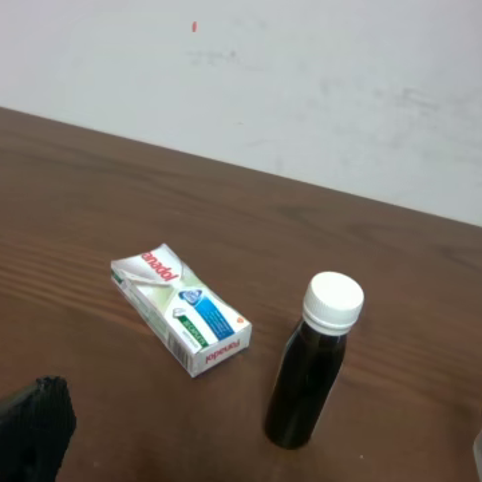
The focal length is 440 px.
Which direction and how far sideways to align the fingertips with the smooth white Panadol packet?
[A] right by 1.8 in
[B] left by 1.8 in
[B]
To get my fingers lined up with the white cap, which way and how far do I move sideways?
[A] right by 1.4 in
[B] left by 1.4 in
[A]
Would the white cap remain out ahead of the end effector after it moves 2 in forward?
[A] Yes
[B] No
[A]
